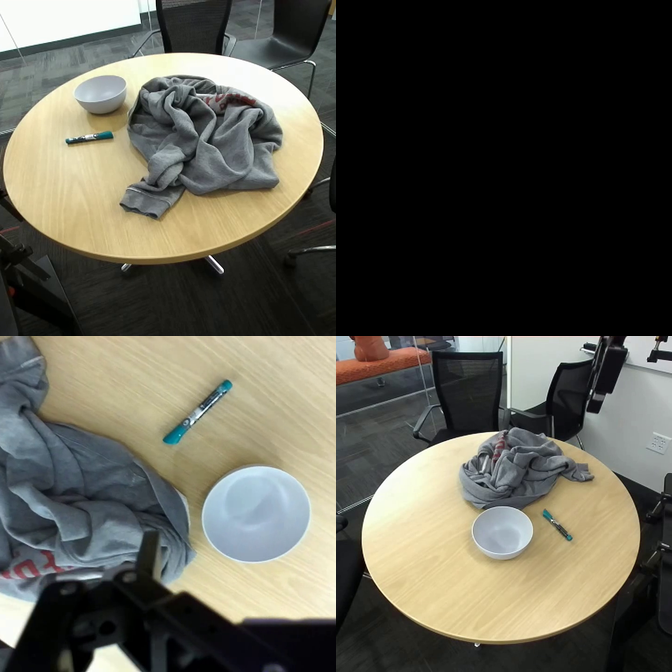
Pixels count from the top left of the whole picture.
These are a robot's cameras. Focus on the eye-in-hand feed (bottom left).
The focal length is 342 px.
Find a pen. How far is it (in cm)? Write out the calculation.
Pixel: (198, 411)
Opposite edges: (167, 444), (229, 381)
Size in the image = √((229 − 167)² + (444 − 381)²) = 88 px
True size ≈ 13.3 cm
Depth = focal length × true size ÷ size in the image = 342 × 13.3 ÷ 88 = 51.7 cm
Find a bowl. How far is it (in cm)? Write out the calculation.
Pixel: (256, 513)
Opposite edges: (202, 514), (309, 514)
Size in the image = 309 − 202 = 107 px
True size ≈ 17.5 cm
Depth = focal length × true size ÷ size in the image = 342 × 17.5 ÷ 107 = 55.9 cm
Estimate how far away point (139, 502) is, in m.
0.58
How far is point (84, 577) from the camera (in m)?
0.58
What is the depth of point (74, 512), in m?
0.52
